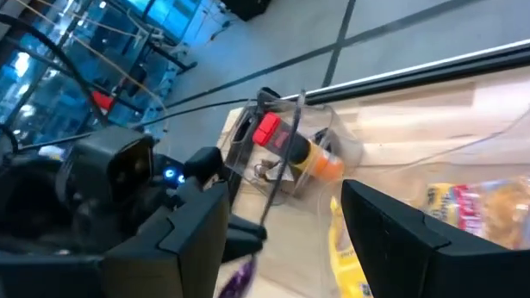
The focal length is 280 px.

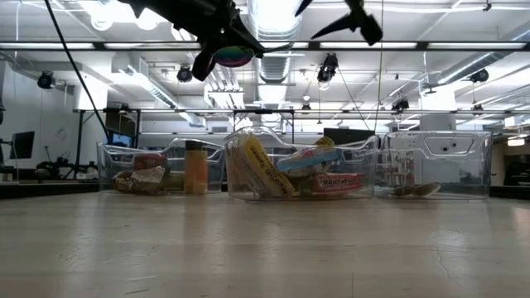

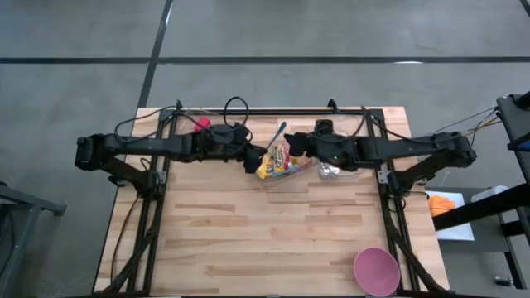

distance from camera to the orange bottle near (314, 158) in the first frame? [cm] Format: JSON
{"answer_cm": 41.4}

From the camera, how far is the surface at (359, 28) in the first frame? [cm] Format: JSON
{"answer_cm": 198.0}

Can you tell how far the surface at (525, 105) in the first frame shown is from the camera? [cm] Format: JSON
{"answer_cm": 32.5}

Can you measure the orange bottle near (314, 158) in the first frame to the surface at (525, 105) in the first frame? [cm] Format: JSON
{"answer_cm": 25.7}

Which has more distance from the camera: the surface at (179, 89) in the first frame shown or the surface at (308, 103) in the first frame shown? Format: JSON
{"answer": "surface at (179, 89) in the first frame shown"}

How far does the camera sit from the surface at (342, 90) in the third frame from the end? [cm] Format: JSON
{"answer_cm": 54.0}

